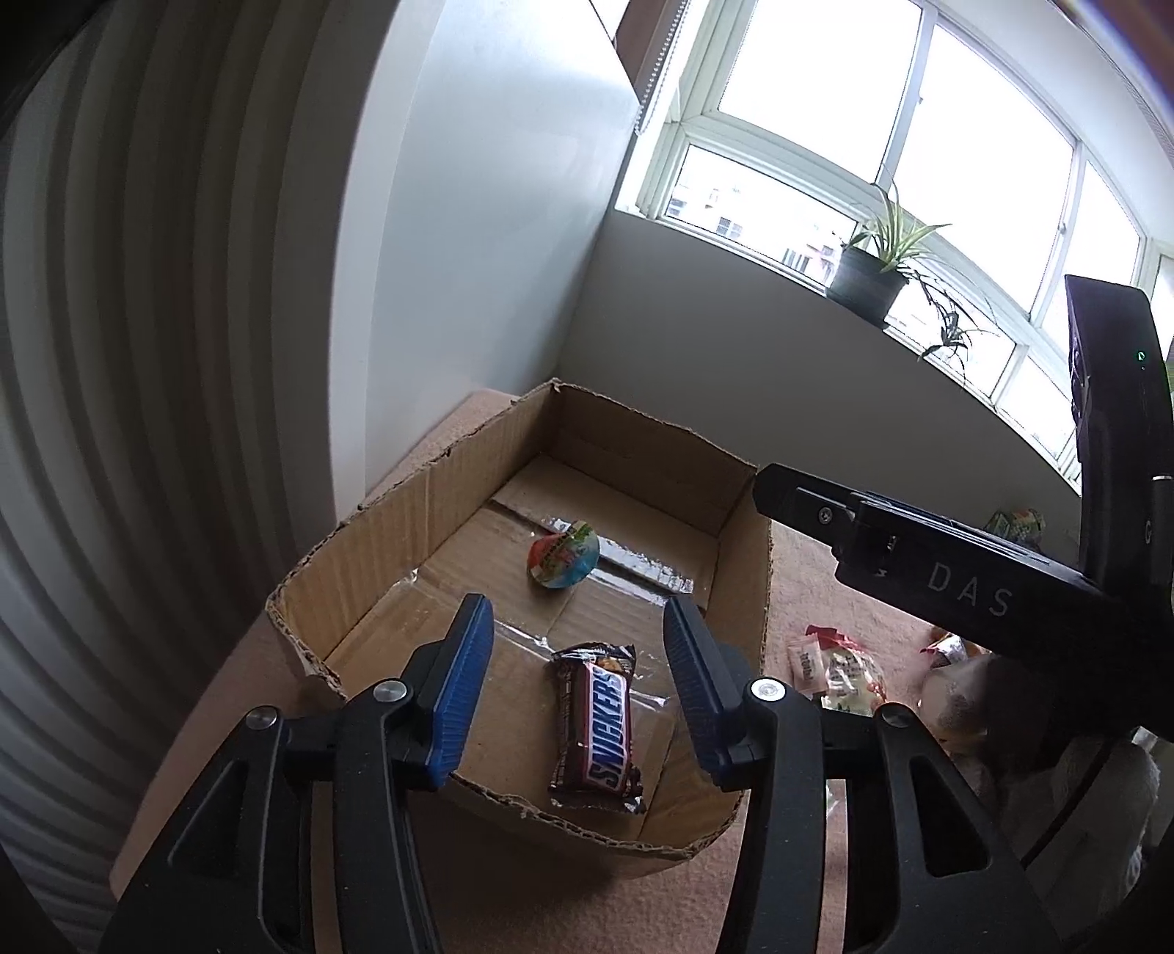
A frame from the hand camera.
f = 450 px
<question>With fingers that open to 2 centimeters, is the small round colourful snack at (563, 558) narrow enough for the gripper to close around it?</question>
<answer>No</answer>
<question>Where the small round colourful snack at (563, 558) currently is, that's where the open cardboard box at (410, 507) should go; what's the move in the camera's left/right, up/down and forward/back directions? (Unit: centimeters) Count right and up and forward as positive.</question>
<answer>[7.0, -2.9, 4.3]</answer>
